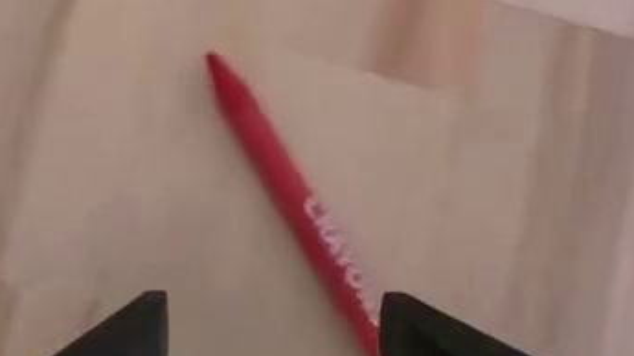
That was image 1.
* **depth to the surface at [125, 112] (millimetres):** 129
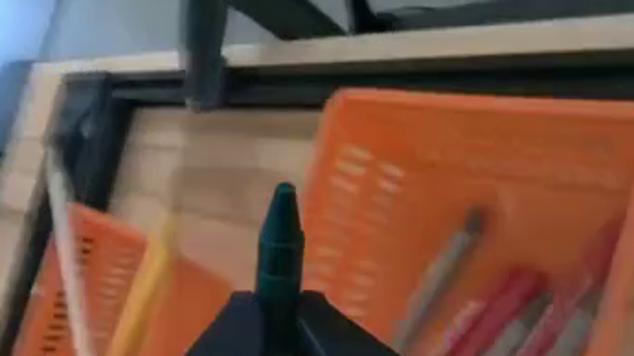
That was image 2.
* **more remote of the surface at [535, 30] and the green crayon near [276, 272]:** surface at [535, 30]
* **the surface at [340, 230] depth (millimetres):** 248
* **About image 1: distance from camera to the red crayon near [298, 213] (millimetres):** 134
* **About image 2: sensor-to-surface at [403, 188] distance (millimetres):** 269
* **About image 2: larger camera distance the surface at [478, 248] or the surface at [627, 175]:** surface at [478, 248]
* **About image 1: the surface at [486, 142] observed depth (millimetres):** 148
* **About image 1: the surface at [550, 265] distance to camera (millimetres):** 148
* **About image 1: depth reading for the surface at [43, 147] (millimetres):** 124
